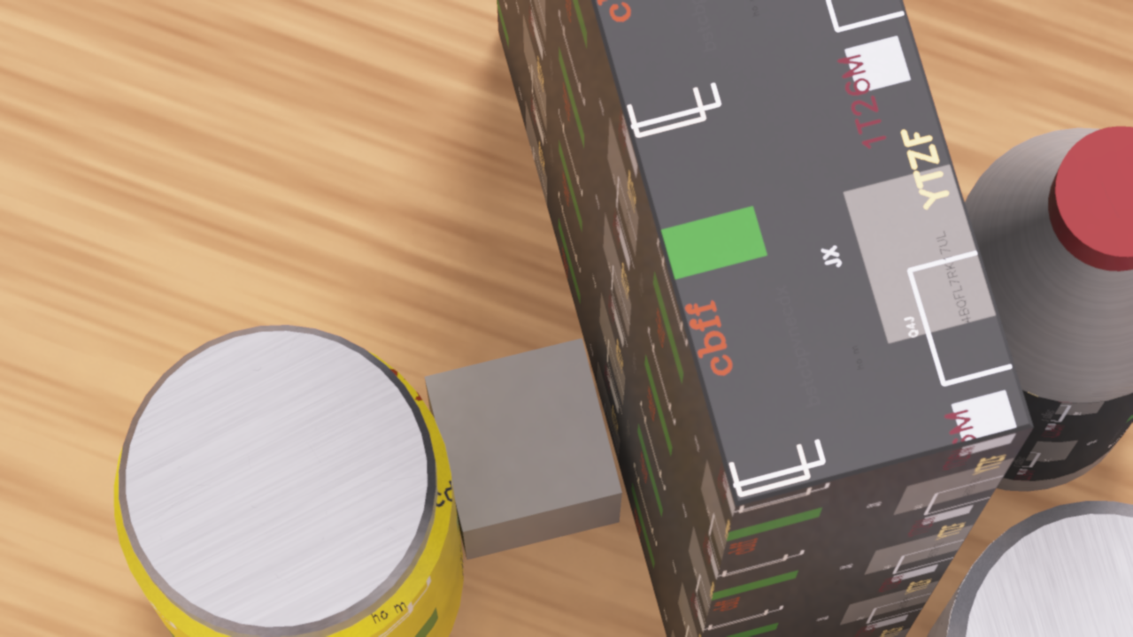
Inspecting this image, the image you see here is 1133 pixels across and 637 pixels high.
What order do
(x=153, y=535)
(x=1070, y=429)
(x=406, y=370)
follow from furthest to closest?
(x=406, y=370) > (x=1070, y=429) > (x=153, y=535)

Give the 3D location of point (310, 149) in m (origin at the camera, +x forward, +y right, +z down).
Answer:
(1.004, -0.070, -0.046)

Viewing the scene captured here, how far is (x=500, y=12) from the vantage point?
3.225 ft

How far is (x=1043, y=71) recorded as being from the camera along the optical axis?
39.77 inches

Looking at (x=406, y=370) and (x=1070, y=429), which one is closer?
(x=1070, y=429)

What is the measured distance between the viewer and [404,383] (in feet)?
2.849

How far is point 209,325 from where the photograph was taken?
3.257 feet

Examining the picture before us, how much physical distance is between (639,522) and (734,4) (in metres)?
0.269

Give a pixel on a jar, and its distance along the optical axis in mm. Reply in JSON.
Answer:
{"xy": [289, 494], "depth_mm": 843}

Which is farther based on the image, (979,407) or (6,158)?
(6,158)

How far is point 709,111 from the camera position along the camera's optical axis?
2.340ft

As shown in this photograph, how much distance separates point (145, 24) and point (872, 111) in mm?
350

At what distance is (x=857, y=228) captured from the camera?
27.86 inches

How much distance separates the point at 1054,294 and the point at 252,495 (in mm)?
189

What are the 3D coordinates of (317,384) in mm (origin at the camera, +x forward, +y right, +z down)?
(849, -58, 15)

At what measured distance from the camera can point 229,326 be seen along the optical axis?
99.3 cm

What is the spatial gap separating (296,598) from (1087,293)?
7.60 inches

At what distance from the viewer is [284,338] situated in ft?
2.793
